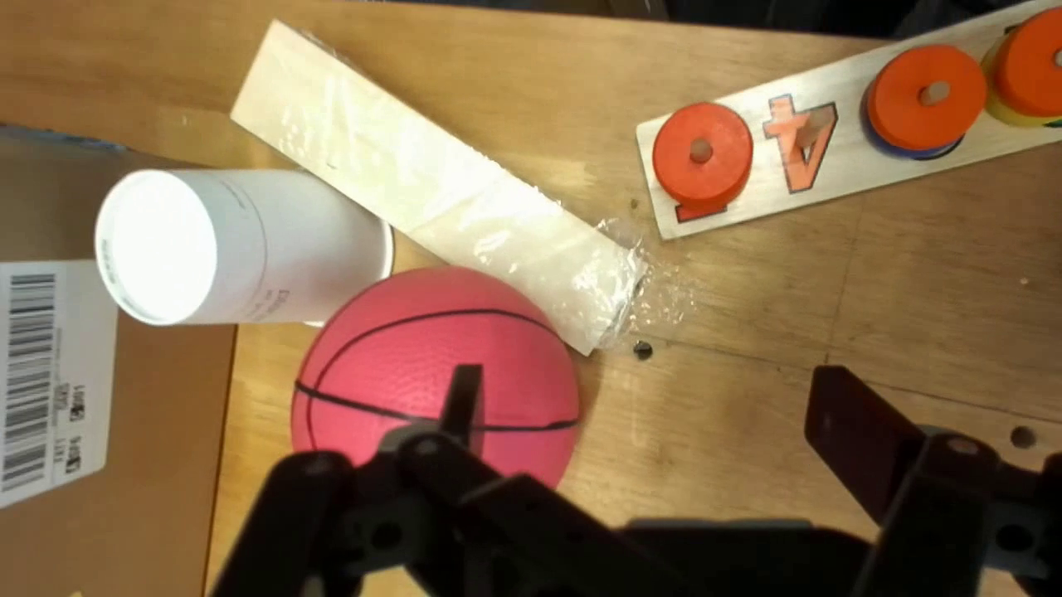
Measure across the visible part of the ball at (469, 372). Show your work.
Physical size ≈ 10.9 cm
Endpoints: (306, 354), (578, 385)
Size in the image = √((578 - 306)² + (385 - 354)²) = 274 px
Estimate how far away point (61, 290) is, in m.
0.256
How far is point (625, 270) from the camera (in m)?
0.278
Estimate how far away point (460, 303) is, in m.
0.231
